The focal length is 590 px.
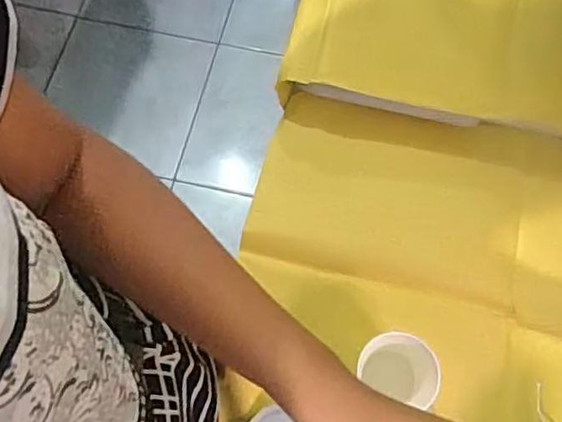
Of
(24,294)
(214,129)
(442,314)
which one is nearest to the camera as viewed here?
(24,294)

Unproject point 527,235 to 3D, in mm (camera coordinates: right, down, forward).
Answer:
(277, 27, 652)

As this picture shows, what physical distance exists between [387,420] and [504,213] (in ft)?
1.403

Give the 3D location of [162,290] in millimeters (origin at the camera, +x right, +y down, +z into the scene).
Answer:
(-66, 44, 339)

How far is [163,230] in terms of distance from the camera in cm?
34.9

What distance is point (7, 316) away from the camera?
0.207 meters

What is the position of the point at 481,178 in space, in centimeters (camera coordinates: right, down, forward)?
(23.5, -3.9, 67.4)

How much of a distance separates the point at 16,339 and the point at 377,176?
1.740ft

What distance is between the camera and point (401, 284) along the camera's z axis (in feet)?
2.126

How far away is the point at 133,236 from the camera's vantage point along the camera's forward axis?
344mm

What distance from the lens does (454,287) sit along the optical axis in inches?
25.29

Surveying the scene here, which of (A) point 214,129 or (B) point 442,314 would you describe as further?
(A) point 214,129

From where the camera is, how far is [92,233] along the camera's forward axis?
0.341m

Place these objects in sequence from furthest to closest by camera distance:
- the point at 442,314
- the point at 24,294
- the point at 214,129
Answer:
the point at 214,129 > the point at 442,314 > the point at 24,294

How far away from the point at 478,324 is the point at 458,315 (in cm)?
2.3

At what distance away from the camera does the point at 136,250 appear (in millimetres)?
342

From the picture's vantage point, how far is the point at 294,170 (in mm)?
700

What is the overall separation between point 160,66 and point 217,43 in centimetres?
16.7

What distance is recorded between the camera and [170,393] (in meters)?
0.409

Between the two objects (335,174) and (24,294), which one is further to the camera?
(335,174)

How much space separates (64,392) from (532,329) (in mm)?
529

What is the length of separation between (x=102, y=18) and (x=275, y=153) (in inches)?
43.95
